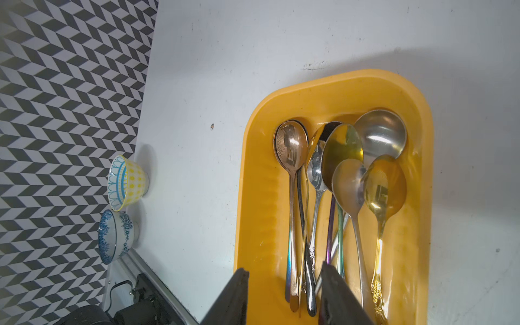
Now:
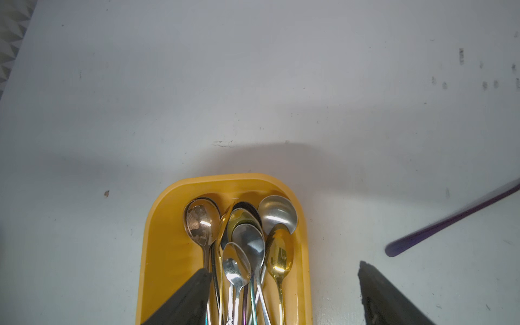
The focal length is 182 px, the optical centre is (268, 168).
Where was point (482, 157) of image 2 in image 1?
out of view
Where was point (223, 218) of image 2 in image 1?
[311, 142]
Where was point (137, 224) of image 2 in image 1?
[232, 151]
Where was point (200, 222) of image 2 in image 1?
[288, 140]
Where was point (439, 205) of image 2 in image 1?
out of view
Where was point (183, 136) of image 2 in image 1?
[272, 65]
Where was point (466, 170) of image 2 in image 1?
out of view
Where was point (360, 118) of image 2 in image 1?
out of view
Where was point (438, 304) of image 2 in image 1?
out of view
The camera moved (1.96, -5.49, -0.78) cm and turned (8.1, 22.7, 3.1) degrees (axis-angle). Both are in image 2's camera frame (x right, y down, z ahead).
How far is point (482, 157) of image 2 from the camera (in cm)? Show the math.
Match in image 1: out of view, so can't triangulate
Depth: about 20.0 cm
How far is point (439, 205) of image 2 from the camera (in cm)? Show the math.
Match in image 1: out of view, so can't triangulate
Depth: about 19.9 cm
